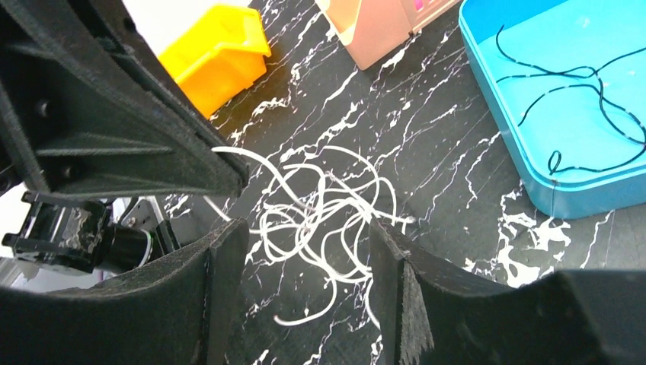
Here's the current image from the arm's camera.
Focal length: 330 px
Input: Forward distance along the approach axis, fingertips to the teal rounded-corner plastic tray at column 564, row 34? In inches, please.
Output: 7.3 inches.
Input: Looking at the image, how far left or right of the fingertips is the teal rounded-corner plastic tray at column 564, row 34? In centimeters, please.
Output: 20.9 centimeters right.
